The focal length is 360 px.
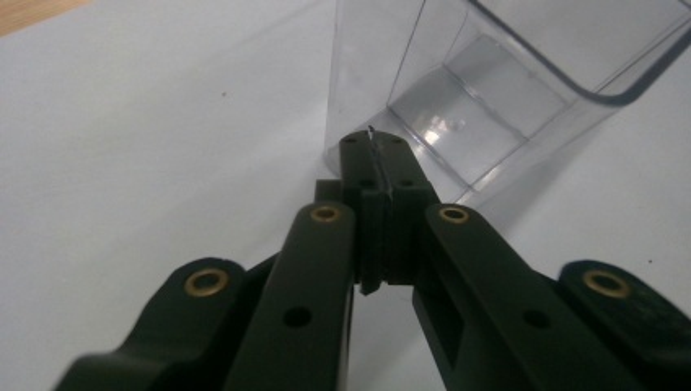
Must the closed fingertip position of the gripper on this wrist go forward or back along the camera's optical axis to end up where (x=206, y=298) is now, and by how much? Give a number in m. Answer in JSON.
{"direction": "back", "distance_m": 0.047}

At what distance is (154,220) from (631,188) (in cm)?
21.5

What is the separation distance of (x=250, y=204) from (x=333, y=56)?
0.086 metres

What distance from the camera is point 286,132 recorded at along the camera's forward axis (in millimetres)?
160

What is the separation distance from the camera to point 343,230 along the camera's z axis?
0.076 m

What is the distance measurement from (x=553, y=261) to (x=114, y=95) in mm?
206

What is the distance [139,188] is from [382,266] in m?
0.110

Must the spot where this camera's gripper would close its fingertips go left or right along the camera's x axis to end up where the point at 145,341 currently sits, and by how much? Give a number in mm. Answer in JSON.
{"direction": "left", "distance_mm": 34}

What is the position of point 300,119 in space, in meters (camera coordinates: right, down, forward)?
(-0.021, -0.035, 0.164)

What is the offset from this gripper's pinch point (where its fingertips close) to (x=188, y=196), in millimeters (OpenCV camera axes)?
(-69, 5, 37)

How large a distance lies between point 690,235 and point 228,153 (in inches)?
8.33

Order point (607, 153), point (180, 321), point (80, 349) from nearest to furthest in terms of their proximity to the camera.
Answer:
point (180, 321) → point (80, 349) → point (607, 153)

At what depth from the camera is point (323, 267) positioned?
0.065 meters

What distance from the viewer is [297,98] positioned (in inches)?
6.60

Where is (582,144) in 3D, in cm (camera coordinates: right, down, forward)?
(11.7, -2.6, 17.4)

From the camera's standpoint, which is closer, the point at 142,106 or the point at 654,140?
the point at 142,106

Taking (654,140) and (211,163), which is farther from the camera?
(654,140)

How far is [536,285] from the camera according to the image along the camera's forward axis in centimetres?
6.0

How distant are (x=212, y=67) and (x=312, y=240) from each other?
13.2 cm

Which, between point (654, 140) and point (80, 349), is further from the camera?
point (654, 140)

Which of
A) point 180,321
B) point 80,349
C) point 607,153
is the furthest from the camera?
point 607,153

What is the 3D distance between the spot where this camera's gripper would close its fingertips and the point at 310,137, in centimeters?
6.1

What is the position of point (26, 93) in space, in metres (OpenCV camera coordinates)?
(-0.139, -0.045, 0.154)

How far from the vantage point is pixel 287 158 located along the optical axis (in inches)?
6.12

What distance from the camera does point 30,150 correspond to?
5.68 inches

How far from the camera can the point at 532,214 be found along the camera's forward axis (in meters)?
0.157

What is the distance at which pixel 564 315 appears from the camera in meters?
0.054
